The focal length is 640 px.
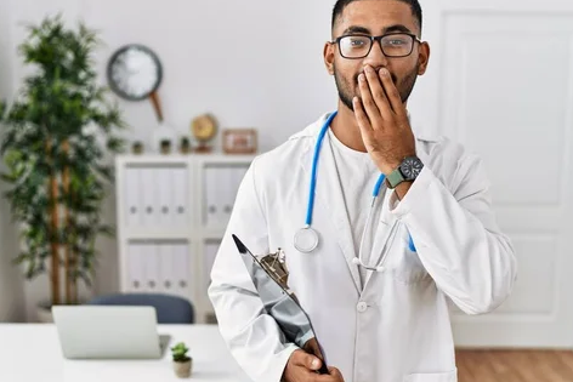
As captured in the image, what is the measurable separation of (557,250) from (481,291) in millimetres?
3363

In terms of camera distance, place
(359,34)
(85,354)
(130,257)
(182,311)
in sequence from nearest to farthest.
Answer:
(359,34)
(85,354)
(182,311)
(130,257)

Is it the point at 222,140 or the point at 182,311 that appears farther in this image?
the point at 222,140

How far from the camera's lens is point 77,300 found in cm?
417

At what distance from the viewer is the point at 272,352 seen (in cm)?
117

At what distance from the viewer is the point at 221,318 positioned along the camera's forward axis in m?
1.25

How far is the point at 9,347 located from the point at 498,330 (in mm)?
3072

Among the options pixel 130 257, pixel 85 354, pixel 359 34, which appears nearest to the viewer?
pixel 359 34

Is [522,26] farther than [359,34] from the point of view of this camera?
Yes

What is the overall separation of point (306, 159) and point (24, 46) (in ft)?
9.02

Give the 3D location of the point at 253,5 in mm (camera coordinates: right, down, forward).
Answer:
(-212, -1180, 4100)

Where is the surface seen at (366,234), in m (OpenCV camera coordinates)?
(0.15, 0.08, 1.24)

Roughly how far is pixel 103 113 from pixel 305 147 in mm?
3053

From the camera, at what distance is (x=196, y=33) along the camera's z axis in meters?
4.13

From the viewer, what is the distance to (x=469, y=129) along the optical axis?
4002 millimetres

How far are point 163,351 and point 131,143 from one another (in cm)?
223

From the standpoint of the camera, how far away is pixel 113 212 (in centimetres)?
426

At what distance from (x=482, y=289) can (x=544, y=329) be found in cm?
347

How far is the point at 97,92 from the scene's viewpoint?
12.2 ft

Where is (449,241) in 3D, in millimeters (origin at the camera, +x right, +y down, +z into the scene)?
(273, 85, 1069)

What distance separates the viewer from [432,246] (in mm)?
1076

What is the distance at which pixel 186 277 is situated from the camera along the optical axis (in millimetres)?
3888

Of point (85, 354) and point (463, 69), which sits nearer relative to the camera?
point (85, 354)
